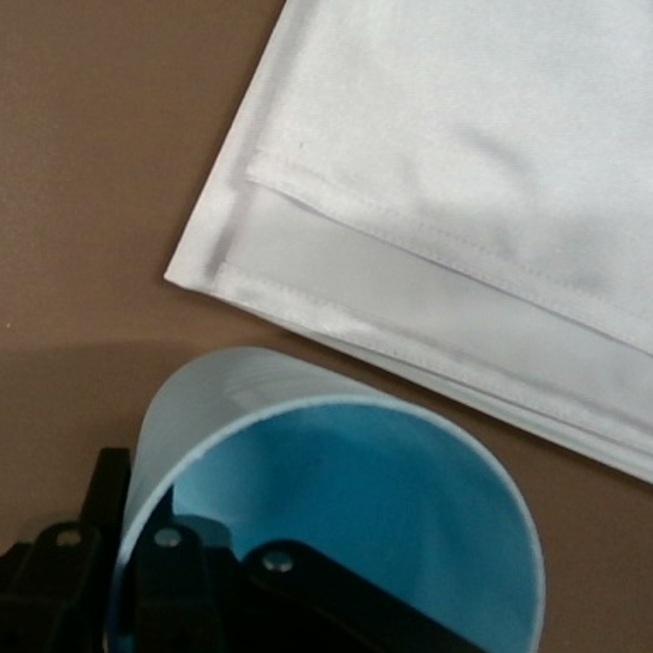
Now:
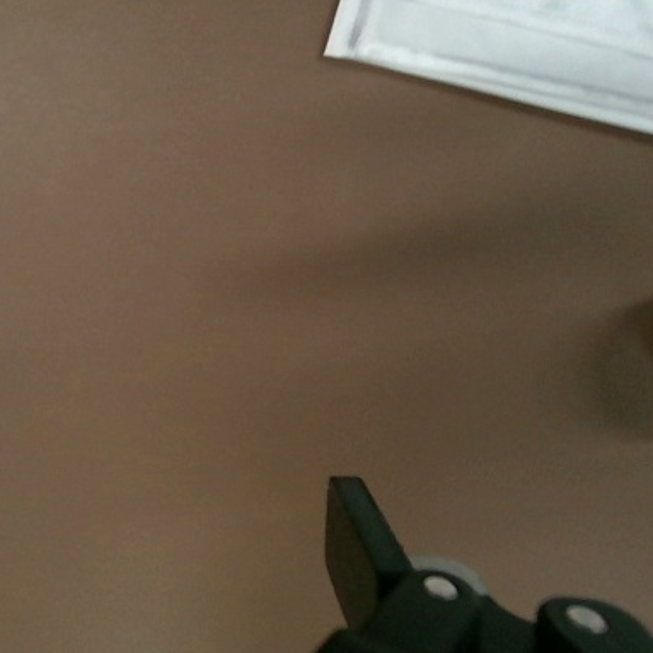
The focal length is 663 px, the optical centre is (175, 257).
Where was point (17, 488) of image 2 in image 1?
out of view
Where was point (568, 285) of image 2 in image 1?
out of view
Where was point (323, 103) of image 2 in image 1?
[152, 358]
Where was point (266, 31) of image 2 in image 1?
[70, 222]
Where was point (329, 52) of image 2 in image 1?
[173, 274]
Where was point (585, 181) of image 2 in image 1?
[570, 550]
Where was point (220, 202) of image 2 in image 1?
out of view
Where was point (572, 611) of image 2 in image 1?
on the gripper
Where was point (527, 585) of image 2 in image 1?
out of view
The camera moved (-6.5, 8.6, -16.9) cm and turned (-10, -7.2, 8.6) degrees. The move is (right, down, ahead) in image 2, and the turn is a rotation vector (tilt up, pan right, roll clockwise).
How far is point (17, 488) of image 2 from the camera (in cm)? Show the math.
In image 1: out of view, so can't triangulate
Depth ≈ 47.5 cm
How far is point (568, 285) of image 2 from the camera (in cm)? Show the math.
In image 1: out of view, so can't triangulate
Depth ≈ 41.3 cm
